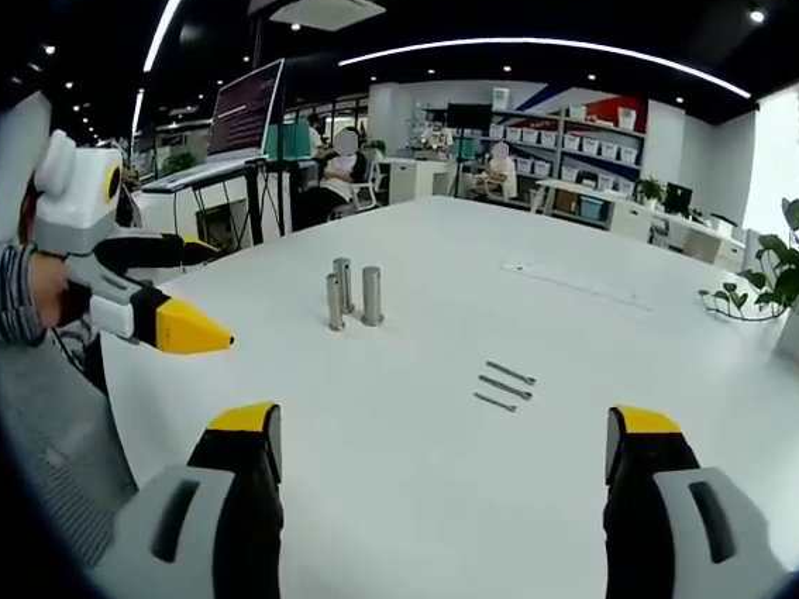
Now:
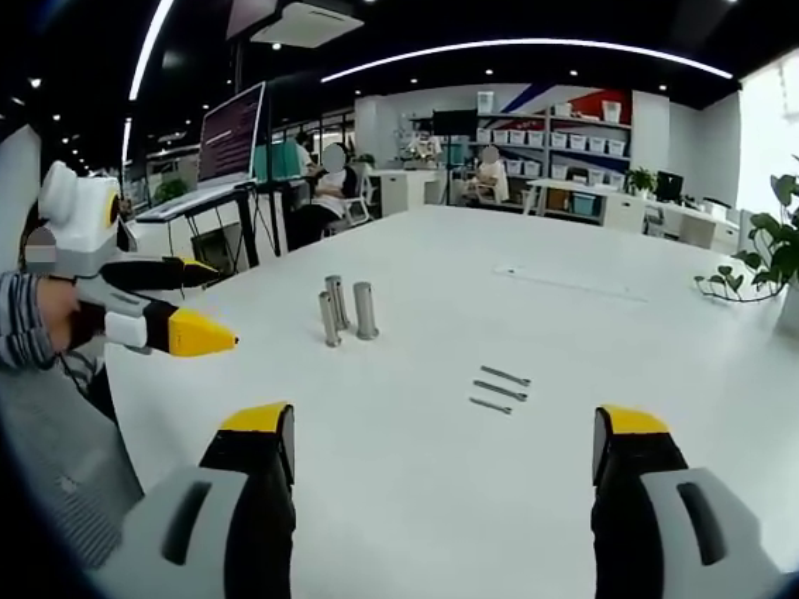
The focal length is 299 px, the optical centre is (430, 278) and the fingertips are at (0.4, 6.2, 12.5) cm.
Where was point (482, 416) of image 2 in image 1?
[486, 413]
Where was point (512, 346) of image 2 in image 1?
[518, 342]
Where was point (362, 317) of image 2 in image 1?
[369, 303]
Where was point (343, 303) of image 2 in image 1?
[349, 287]
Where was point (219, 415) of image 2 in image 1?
[211, 408]
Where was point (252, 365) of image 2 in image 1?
[253, 347]
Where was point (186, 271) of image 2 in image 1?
[186, 249]
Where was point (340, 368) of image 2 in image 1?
[343, 354]
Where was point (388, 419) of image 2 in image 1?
[391, 409]
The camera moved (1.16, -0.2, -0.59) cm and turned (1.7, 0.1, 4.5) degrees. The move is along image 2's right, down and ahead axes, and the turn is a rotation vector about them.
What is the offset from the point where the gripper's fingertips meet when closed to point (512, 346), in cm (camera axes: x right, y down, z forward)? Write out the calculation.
Match in image 1: (518, 342)
Lens distortion: too large to triangulate
Depth ~ 32.4 cm
Right of the camera ~ 9.3 cm
Down from the camera ~ 7.6 cm
From the fingertips = (right, down, depth) - fingertips = (9.3, 7.6, 32.4) - (0.4, 6.2, 12.5) = (8.9, 1.4, 19.9) cm
Between the fingers? no
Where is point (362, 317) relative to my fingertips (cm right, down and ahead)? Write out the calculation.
Match in image 1: (369, 303)
Lens distortion: small
Corrected for the turn = (369, 303) rotated by (-1.7, -0.1, -4.5) degrees = (371, 317)
Disparity in x = 371 - 362 = 9 px, too small to triangulate
Depth ~ 32.9 cm
Right of the camera ~ -7.6 cm
Down from the camera ~ 4.4 cm
From the fingertips = (right, down, depth) - fingertips = (-7.6, 4.4, 32.9) - (0.4, 6.2, 12.5) = (-8.0, -1.8, 20.4) cm
Between the fingers? no
